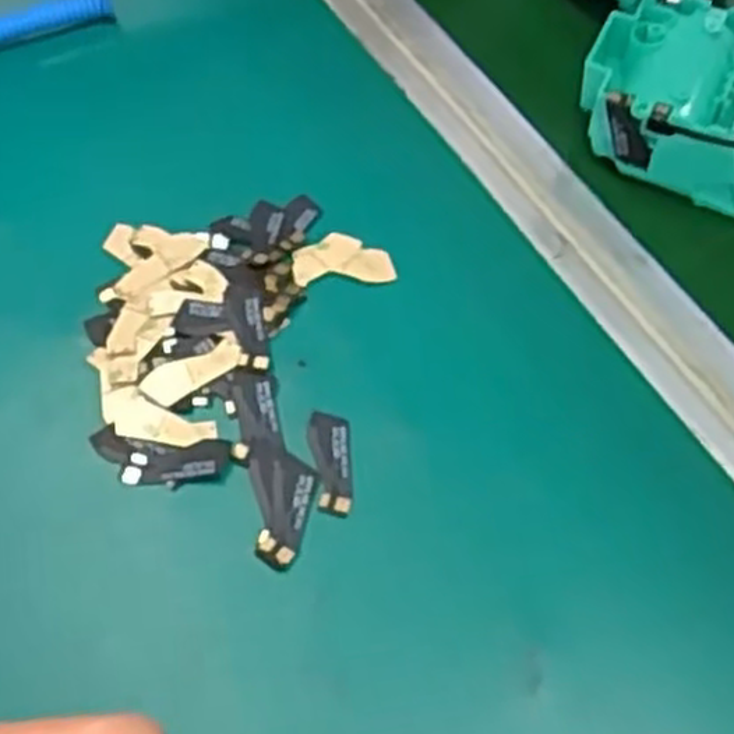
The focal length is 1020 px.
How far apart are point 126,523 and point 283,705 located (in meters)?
0.078

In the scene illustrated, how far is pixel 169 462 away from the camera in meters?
0.337

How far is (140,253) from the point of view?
0.384m

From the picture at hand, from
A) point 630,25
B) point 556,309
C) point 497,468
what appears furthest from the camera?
point 630,25

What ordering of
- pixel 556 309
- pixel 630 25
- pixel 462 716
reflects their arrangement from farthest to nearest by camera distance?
pixel 630 25 → pixel 556 309 → pixel 462 716

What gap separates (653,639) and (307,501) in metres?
0.113

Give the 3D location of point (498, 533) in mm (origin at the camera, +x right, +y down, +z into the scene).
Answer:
(41, 52, 325)

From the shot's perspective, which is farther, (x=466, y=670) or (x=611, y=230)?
(x=611, y=230)

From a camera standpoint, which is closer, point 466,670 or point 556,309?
point 466,670

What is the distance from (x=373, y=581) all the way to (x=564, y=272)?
0.464 feet

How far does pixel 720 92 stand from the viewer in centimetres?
39.4

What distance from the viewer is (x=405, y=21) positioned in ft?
1.529

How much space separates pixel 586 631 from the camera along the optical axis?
30.9cm

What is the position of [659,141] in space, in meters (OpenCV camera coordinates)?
(0.112, -0.086, 0.392)

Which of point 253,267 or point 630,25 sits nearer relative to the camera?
point 253,267

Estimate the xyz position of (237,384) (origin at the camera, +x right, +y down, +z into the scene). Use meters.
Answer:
(-0.045, 0.006, 0.352)

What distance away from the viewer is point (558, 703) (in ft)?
0.975

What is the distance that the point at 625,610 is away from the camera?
0.313 metres

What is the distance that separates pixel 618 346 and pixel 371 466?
0.101 meters

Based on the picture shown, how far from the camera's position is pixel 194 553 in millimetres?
323

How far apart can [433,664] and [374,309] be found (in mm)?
131

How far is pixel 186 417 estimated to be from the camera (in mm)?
346

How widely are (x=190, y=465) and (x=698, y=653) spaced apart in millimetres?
167
